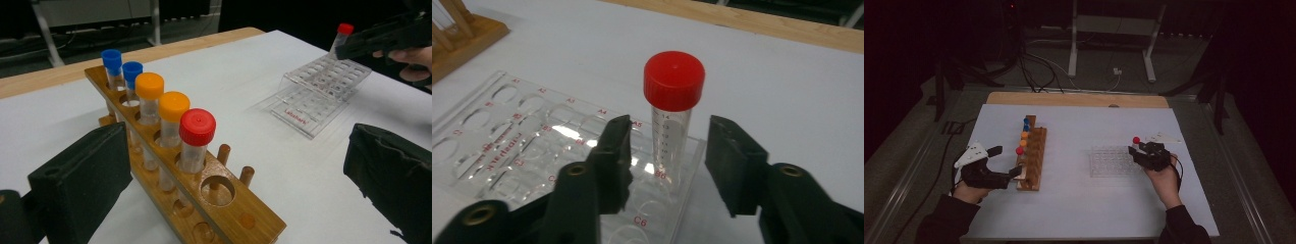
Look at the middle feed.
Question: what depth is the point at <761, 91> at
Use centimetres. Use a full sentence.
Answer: From the viewpoint of this photo, the point at <761, 91> is 23.7 centimetres away.

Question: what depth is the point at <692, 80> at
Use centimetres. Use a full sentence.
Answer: From the viewpoint of this photo, the point at <692, 80> is 7.1 centimetres away.

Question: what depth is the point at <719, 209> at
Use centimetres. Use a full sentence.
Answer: From the viewpoint of this photo, the point at <719, 209> is 16.8 centimetres away.

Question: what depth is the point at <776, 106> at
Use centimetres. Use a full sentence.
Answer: From the viewpoint of this photo, the point at <776, 106> is 22.4 centimetres away.

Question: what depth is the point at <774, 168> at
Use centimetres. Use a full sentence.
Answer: From the viewpoint of this photo, the point at <774, 168> is 6.9 centimetres away.

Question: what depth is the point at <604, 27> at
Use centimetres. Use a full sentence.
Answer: From the viewpoint of this photo, the point at <604, 27> is 32.0 centimetres away.

